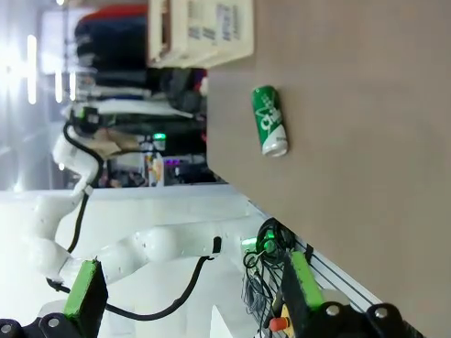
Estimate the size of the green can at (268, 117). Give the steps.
Physical size: about 14.3 cm
Edge pixels: (262, 86), (276, 156)
Size in pixels = sqrt((276 - 262)^2 + (156 - 86)^2) = 71 px
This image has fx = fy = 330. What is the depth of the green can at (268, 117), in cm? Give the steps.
Distance = focal length * physical size / size in pixels = 330 * 14.3 / 71 = 66.5 cm
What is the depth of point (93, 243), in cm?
162.8
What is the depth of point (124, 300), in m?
1.592
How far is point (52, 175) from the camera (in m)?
4.178
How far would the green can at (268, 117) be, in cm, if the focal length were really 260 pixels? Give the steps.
Distance = focal length * physical size / size in pixels = 260 * 14.3 / 71 = 52.4 cm
